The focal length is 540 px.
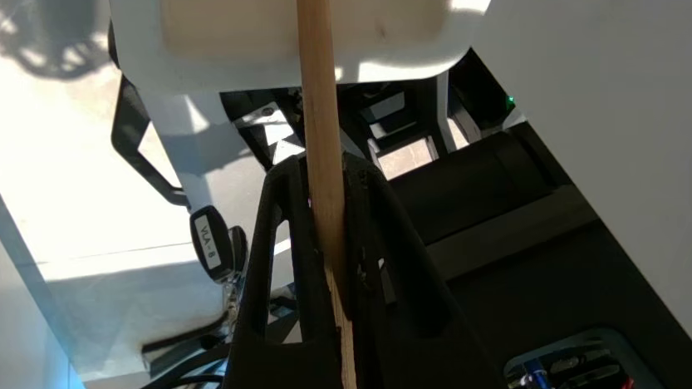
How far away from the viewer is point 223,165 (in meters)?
0.600

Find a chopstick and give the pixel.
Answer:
(316, 62)

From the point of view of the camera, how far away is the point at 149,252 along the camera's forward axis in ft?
3.494

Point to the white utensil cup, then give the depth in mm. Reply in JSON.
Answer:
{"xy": [139, 5], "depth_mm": 100}

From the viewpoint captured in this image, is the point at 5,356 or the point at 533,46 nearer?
the point at 533,46

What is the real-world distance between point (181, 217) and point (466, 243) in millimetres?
785

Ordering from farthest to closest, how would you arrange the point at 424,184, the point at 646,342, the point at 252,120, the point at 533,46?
the point at 252,120 → the point at 424,184 → the point at 646,342 → the point at 533,46

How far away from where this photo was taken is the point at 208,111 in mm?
542

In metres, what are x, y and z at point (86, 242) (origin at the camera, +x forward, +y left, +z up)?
(0.978, 0.501, -0.092)

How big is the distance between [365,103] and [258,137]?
14.4 centimetres

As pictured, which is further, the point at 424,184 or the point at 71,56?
the point at 71,56

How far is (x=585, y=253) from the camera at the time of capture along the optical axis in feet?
1.030

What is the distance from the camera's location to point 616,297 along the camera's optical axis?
29.1cm

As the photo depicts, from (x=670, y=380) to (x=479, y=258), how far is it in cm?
11.1

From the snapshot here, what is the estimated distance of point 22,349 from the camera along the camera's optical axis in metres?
0.822

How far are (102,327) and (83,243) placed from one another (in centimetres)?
32.8

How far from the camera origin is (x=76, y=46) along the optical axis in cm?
69.5

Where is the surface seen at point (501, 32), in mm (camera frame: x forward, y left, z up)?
(163, -44, 47)

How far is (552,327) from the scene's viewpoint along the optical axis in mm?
293
